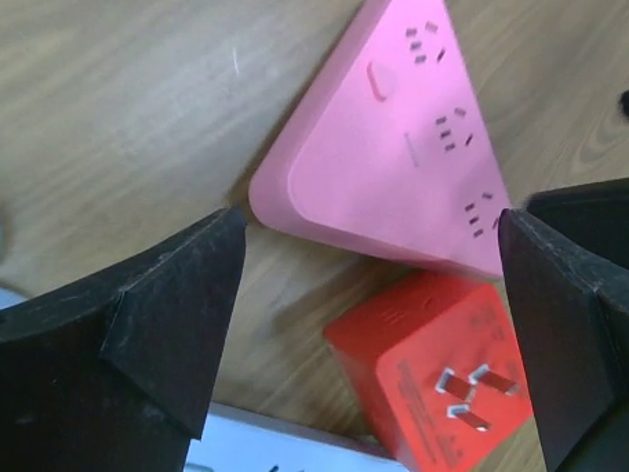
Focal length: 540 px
Centring the plug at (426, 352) horizontally in the photo means moving it to the left.
Looking at the image, the plug is positioned relative to the pink block at (381, 169) in this vertical direction: down.
